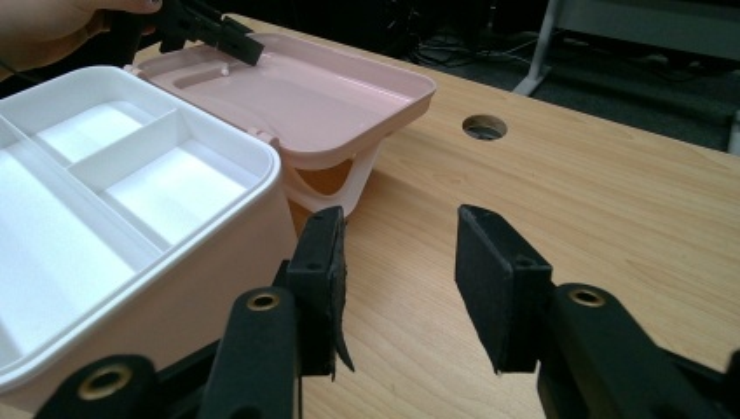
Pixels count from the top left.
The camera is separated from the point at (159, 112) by 0.27 meters.
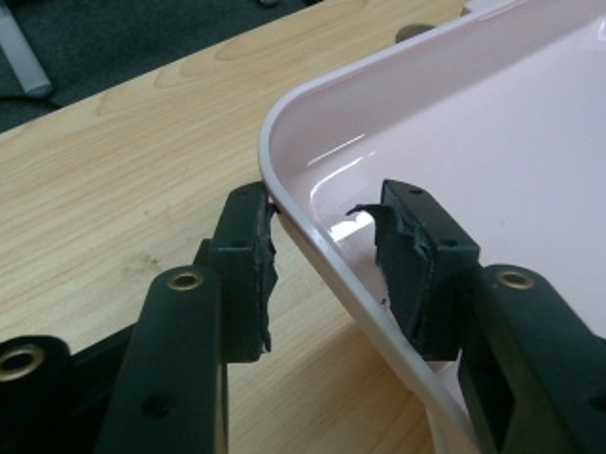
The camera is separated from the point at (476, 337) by 0.08 meters.
